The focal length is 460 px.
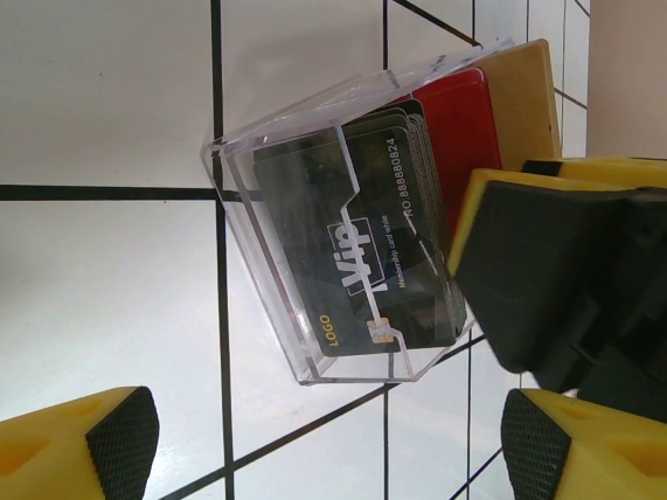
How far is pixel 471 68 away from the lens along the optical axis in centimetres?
16.0

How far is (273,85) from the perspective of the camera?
6.89 inches

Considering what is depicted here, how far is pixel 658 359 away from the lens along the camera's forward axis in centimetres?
9.4

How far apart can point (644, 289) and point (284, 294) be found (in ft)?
0.385

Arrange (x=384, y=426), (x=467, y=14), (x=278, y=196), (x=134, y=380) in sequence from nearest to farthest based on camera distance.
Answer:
(x=134, y=380) → (x=278, y=196) → (x=384, y=426) → (x=467, y=14)

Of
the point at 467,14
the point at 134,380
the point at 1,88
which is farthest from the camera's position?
the point at 467,14

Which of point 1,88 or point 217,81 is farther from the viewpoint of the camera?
point 217,81

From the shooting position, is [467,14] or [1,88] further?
[467,14]

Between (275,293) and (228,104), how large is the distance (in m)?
0.073

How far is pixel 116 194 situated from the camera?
5.22 inches

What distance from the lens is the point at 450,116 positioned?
15.8cm

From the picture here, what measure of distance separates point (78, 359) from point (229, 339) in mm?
52

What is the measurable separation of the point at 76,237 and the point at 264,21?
103mm

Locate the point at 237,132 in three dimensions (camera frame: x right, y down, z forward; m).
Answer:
(-0.034, -0.042, 0.164)

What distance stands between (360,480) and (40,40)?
0.224 meters

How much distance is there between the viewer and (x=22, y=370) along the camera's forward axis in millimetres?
117

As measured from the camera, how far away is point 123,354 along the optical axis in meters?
0.137

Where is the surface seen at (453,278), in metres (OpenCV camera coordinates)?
(0.043, 0.010, 0.167)

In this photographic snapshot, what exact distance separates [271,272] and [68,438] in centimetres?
11.0

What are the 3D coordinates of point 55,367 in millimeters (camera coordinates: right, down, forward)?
(-75, 32, 123)

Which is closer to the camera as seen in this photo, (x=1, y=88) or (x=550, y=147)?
(x=1, y=88)

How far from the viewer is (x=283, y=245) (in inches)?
6.76

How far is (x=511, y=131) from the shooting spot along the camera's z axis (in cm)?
17.0
